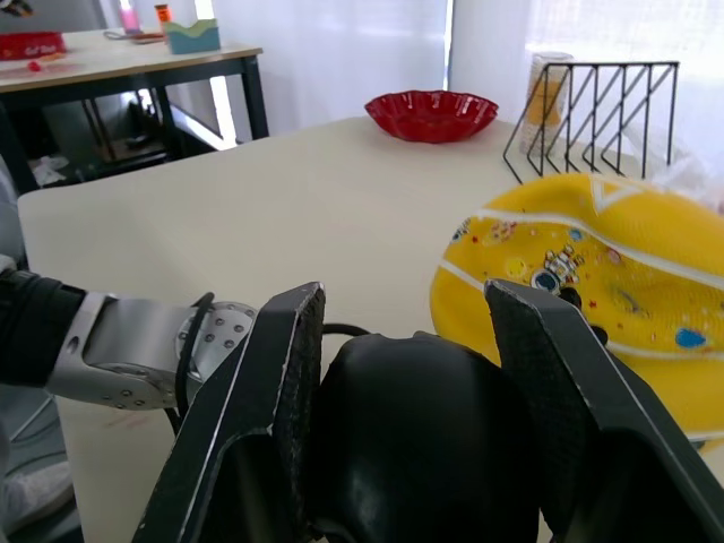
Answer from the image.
Depth reading at the surface at [41, 351]?
A. 762 mm
B. 1340 mm
C. 434 mm
D. 247 mm
-> D
Of the two, the surface at [284, 298] and the surface at [59, 348], which one is farther back?
A. the surface at [59, 348]
B. the surface at [284, 298]
-> A
For this image, determine the depth of the surface at [368, 337].
A. 62 mm
B. 90 mm
-> B
